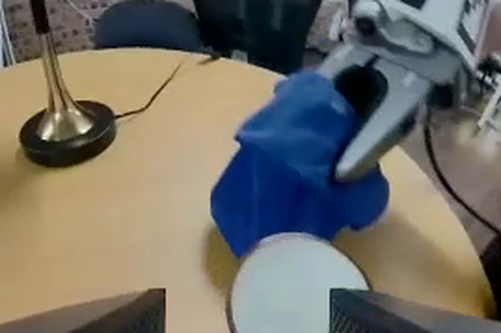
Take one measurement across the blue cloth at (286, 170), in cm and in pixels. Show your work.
Real size: about 11.6 cm
Endpoints: (211, 205), (345, 144)
Size in pixels = sqrt((345 - 211)^2 + (205 - 144)^2) = 147 px
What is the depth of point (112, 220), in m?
0.264
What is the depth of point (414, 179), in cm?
37.0
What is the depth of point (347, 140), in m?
0.197
